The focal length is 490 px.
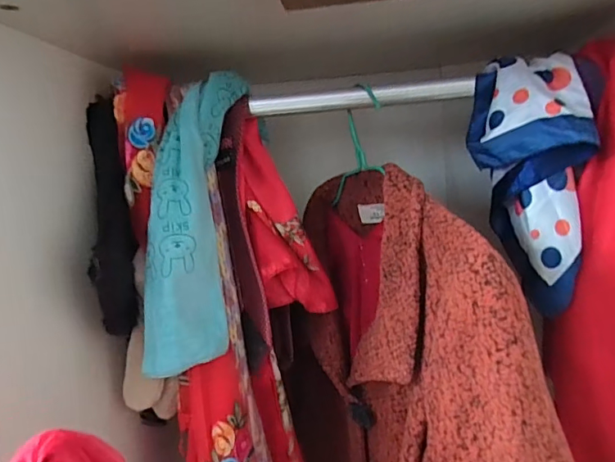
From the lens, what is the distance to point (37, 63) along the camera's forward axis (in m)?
0.512

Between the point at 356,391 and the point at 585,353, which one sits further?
the point at 356,391

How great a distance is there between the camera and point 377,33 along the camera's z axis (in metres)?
0.852

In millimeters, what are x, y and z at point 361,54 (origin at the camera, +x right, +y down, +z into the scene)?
(98, -320, 886)

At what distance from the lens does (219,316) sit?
1.725 feet

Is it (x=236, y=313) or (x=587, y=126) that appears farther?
(x=236, y=313)

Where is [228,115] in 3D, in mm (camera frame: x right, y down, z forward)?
(-93, -137, 582)

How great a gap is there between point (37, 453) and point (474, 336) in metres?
0.336

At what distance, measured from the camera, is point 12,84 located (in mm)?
478

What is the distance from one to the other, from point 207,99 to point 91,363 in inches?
13.37

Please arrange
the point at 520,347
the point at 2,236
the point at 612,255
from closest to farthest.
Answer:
the point at 520,347 < the point at 2,236 < the point at 612,255

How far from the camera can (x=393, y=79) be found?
889mm

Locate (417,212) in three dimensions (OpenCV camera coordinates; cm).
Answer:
(11.3, -1.9, 49.7)

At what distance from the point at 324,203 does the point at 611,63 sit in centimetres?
37.6

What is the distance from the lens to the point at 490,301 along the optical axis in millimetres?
412

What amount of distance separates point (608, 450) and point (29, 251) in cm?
64.9

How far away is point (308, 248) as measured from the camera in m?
0.612

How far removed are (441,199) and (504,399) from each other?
19.83 inches

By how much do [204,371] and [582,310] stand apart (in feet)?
1.410

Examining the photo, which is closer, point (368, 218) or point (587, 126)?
point (587, 126)

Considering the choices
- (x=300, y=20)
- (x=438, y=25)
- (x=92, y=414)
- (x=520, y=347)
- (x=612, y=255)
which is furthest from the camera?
(x=300, y=20)

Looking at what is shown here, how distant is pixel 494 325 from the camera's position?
1.342ft

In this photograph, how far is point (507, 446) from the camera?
39.6cm
